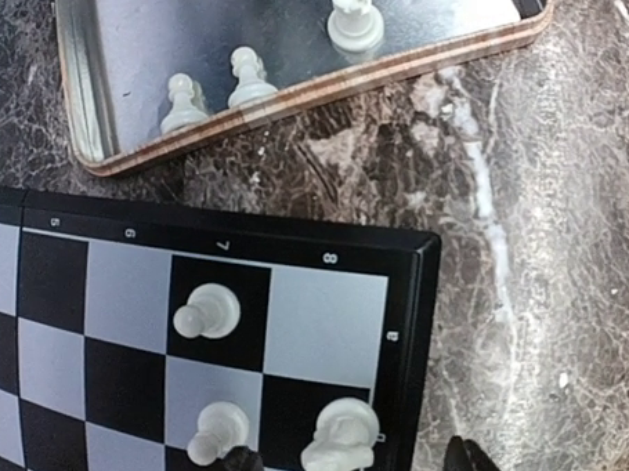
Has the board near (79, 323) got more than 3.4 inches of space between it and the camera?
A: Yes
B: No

A

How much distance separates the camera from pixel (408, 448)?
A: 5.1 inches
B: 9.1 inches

A

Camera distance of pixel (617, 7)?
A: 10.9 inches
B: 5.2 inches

B

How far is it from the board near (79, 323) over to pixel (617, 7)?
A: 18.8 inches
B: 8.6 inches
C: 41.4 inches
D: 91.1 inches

B

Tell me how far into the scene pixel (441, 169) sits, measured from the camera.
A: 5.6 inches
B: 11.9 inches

A

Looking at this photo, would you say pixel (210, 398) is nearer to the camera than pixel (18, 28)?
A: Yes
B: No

A

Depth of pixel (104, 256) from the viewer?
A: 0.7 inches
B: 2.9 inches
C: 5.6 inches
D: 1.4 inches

C

